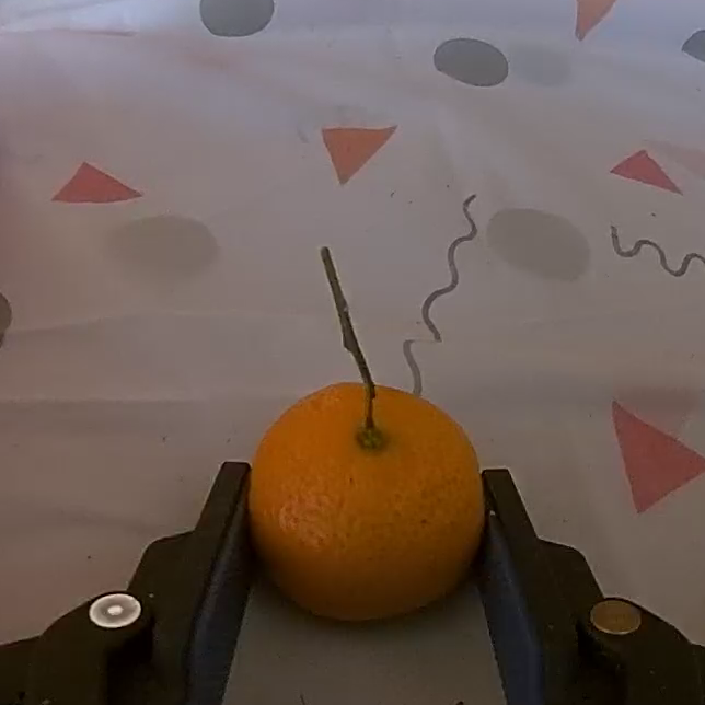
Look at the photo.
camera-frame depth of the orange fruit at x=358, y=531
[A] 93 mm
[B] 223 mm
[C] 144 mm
[A]
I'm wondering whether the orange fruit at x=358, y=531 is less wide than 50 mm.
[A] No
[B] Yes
[B]
